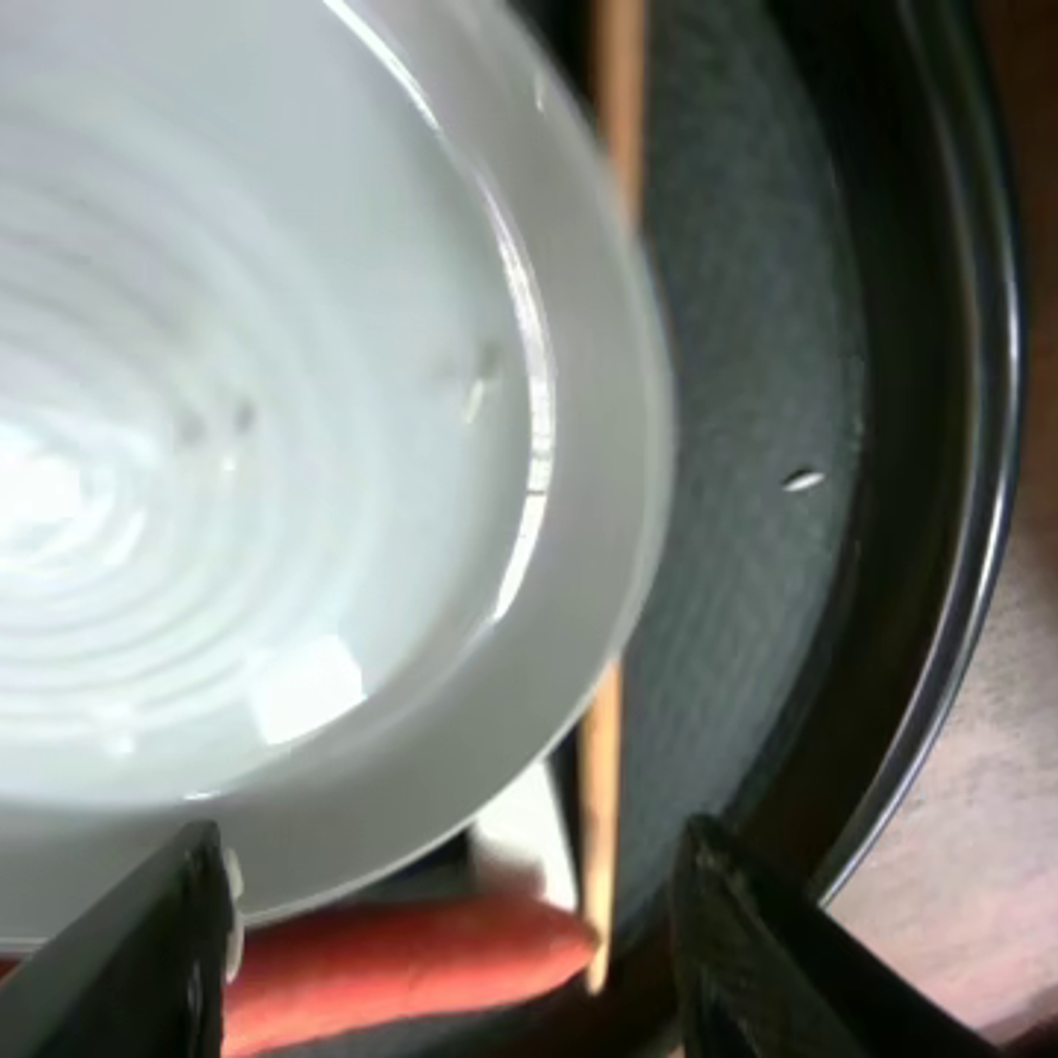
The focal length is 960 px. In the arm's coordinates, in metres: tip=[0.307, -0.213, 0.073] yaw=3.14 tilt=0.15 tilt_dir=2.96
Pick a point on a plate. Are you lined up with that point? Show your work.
Plate: at (92, 442)
Going straight down, the gripper lands at: (385, 520)
Offset right in the image: about -0.046 m
Offset up in the image: about 0.017 m
Image right, in the arm's axes = (cos(yaw), sin(yaw)) = (cos(3.14), sin(3.14)) = (-1.000, 0.002)
Image up, in the arm's axes = (-sin(yaw), cos(yaw)) = (-0.002, -1.000)
Move = offset right * image right + offset up * image up = -0.046 * (-1.000, 0.002) + 0.017 * (-0.002, -1.000) = (0.046, -0.017) m
New position = tip + move = (0.307, -0.213) + (0.046, -0.017) = (0.353, -0.230) m
Length of the move = sqrt(0.046^2 + (-0.017)^2) = 0.049 m
Lined up (within 0.02 m)? 0.049 >= 0.02, so no
